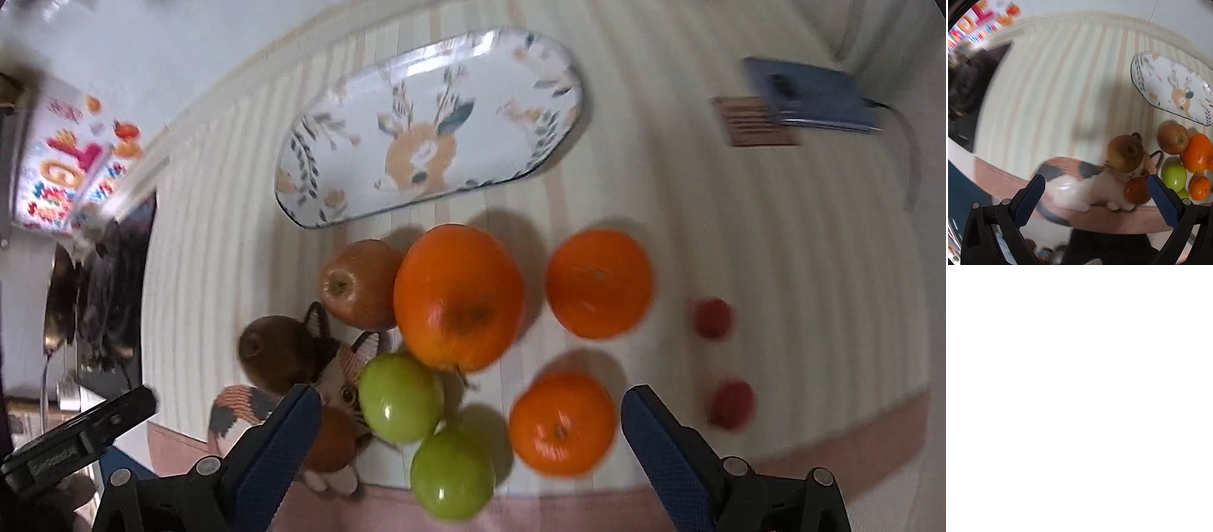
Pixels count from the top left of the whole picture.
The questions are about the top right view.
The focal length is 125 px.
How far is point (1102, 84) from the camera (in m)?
0.250
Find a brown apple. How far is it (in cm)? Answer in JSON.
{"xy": [1125, 153], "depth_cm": 18.1}
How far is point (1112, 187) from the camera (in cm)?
23.0
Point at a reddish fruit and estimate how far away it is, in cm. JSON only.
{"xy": [1136, 193], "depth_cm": 18.7}
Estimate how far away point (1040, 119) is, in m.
0.245
